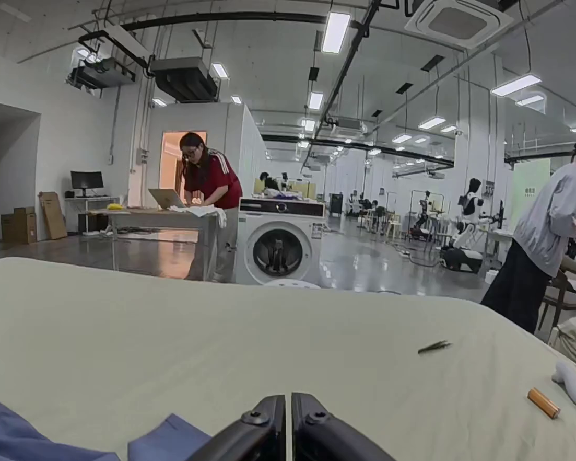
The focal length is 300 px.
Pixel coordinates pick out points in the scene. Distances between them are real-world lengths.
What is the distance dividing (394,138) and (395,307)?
26.482 ft

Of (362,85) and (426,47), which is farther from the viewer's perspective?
(362,85)

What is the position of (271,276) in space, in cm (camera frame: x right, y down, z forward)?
(-11.8, 33.2, 212.1)

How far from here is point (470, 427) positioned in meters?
0.304

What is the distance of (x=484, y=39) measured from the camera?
2.796 metres

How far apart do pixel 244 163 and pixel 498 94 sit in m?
5.901

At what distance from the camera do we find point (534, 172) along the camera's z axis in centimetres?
402.0

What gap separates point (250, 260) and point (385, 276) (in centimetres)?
221.1

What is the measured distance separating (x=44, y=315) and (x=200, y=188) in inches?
75.09

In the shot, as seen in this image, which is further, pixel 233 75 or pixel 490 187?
pixel 233 75

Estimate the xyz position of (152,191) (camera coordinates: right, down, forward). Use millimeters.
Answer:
(-1015, -311, 2083)

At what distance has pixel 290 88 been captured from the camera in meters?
8.465

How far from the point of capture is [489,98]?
19.301 ft

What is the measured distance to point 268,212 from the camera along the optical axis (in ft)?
6.676

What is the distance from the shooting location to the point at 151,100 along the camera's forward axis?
649.5 cm

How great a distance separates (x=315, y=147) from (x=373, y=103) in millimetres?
2540

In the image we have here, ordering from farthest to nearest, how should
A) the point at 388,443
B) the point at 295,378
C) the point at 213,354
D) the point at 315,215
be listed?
the point at 315,215
the point at 213,354
the point at 295,378
the point at 388,443

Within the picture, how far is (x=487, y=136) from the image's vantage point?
5982mm

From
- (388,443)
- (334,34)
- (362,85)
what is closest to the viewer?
(388,443)

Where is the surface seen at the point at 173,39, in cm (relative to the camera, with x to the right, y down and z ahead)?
(-295.8, -504.3, 644.7)

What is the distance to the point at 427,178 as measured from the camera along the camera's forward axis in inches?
304.20

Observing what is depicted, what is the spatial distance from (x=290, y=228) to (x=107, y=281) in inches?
53.83

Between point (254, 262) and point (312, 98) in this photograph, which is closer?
point (254, 262)
